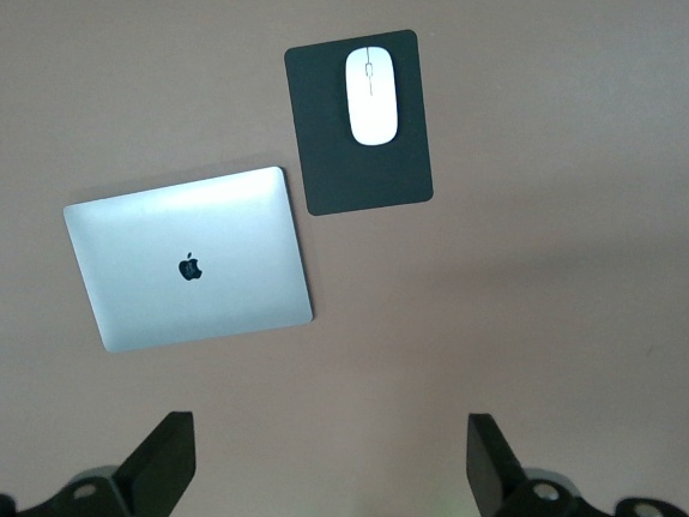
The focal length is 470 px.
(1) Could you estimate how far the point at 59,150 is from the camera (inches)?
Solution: 24.4 inches.
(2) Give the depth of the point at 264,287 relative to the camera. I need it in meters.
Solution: 0.629 meters.
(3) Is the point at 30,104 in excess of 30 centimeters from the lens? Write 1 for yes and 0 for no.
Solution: 1
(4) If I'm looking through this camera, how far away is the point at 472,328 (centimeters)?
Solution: 62.9 centimeters.
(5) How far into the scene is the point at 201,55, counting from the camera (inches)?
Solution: 22.9 inches.
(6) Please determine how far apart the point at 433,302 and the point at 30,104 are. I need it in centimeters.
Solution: 58.6 centimeters.
